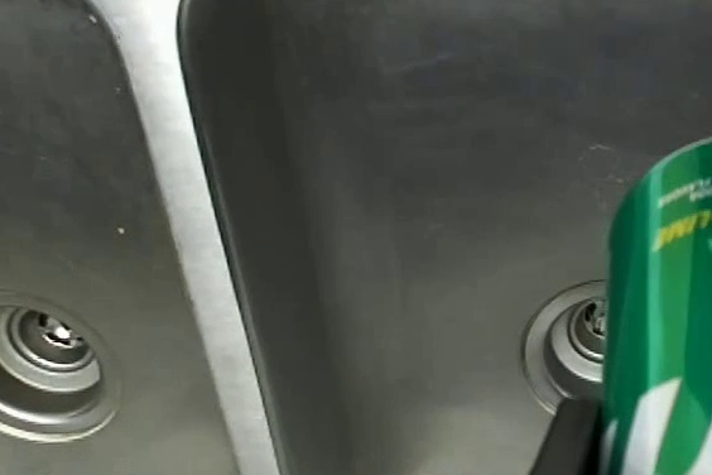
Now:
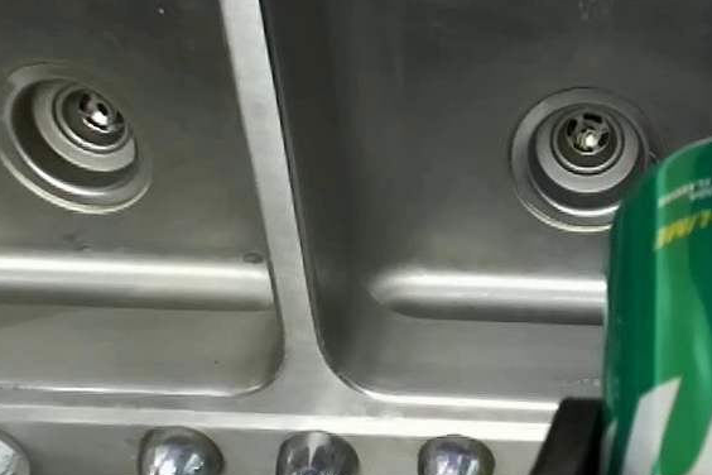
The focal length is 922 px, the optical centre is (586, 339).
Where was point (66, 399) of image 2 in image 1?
out of view
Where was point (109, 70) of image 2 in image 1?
[66, 293]
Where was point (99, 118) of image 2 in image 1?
[61, 332]
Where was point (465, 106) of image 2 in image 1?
[470, 308]
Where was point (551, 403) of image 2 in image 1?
out of view
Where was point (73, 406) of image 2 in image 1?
out of view
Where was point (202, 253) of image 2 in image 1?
out of view
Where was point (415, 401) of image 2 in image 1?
out of view
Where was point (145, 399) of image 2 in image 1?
out of view
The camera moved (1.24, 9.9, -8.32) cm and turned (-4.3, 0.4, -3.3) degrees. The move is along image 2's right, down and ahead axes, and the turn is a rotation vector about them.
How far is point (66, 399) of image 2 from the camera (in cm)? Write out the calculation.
In image 1: out of view, so can't triangulate
Depth ≈ 66.3 cm
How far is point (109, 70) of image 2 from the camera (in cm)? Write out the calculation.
In image 1: (66, 293)
Lens distortion: small
Without the rotation = (66, 293) rotated by (4.3, -0.4, 3.3) degrees = (59, 192)
Parallax in y = 192 - 70 = 122 px
Pixels from centre = 192 - 339 = -147 px
Depth = (focal length * move down - pixels from centre * move ahead) / parallax = (922 * 9.9 - (-147) * (-8.32)) / 122 = (9127.8 - 1223.04) / 122 = 7904.76 / 122 = 64.8 cm
